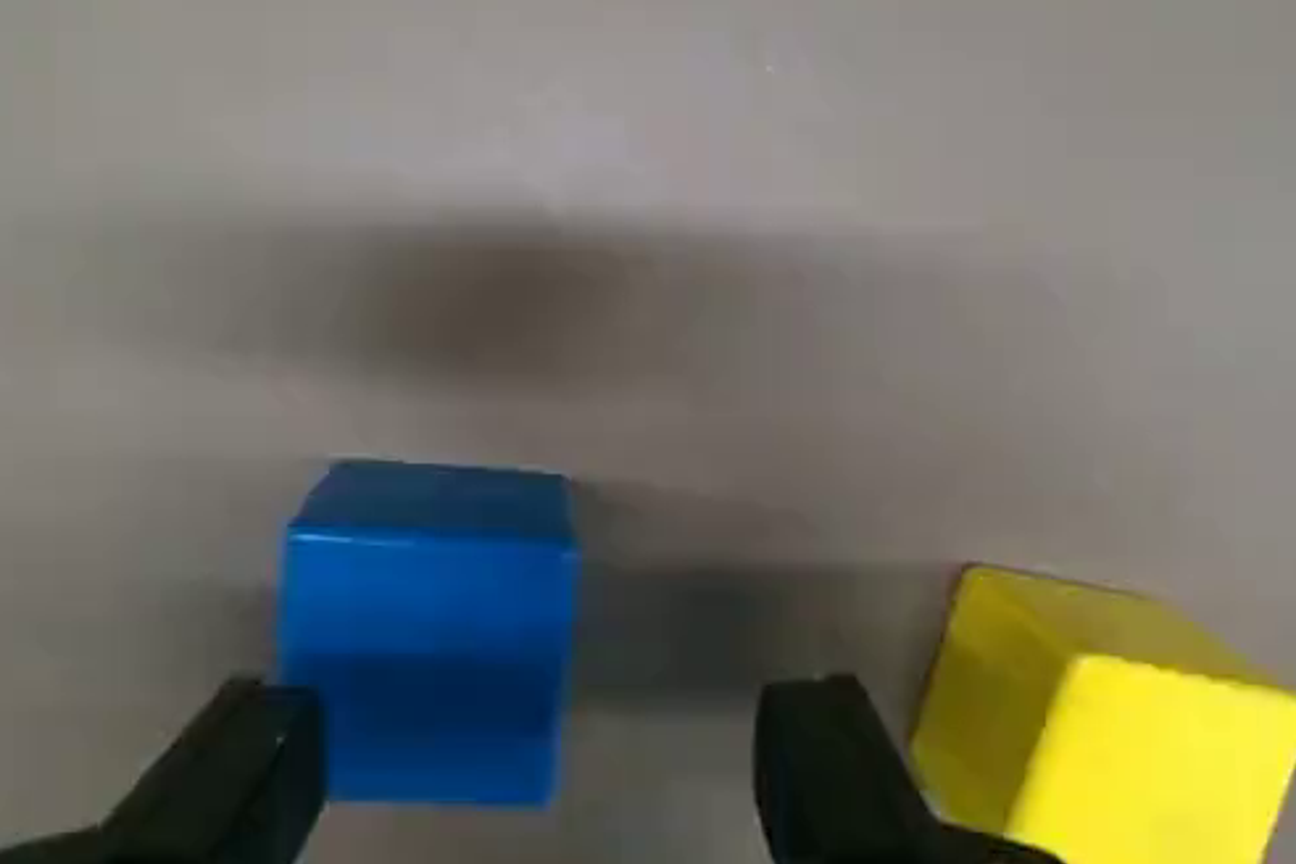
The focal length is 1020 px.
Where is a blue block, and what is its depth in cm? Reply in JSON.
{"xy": [430, 578], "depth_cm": 17.0}
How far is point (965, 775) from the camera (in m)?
0.203
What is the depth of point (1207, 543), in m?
0.228
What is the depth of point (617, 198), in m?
0.207
